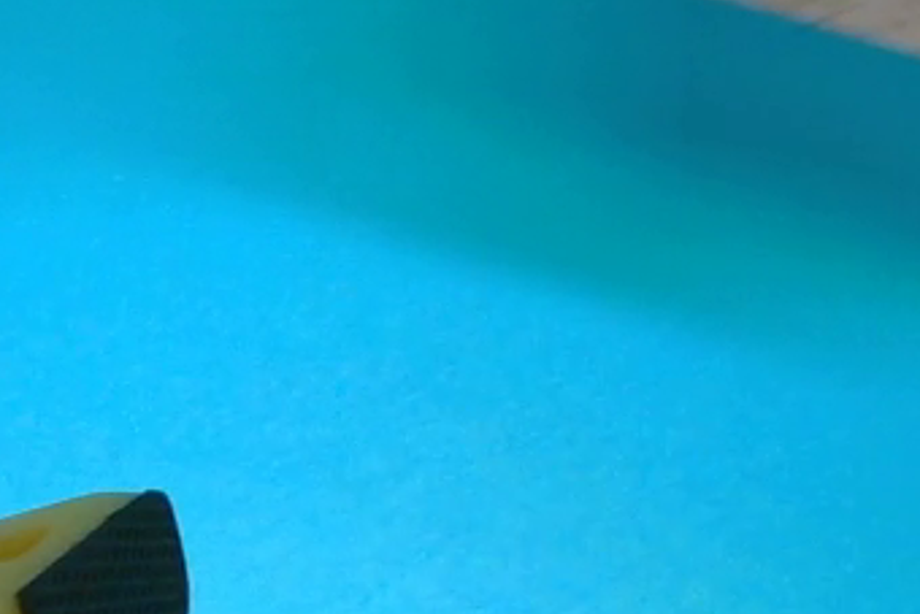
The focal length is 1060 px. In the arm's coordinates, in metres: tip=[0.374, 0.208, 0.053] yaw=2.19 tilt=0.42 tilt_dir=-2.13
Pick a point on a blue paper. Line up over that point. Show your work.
Blue paper: pixel (615, 363)
Spot straight below the gripper: (670, 398)
Gap right in the image ≈ -0.007 m
Gap up in the image ≈ 0.005 m
Image right, in the arm's axes = (cos(yaw), sin(yaw)) = (cos(2.19), sin(2.19)) = (-0.580, 0.814)
Image up, in the arm's axes = (-sin(yaw), cos(yaw)) = (-0.814, -0.580)
Move = gap right × image right + gap up × image up = -0.007 × (-0.580, 0.814) + 0.005 × (-0.814, -0.580) = (0.000, -0.009) m
New position = tip + move = (0.374, 0.208) + (0.000, -0.009) = (0.374, 0.199) m
Length of the move = √(0.000² + (-0.009)²) = 0.009 m
Lined up before the move (within 0.02 m)? 0.009 < 0.02, so yes
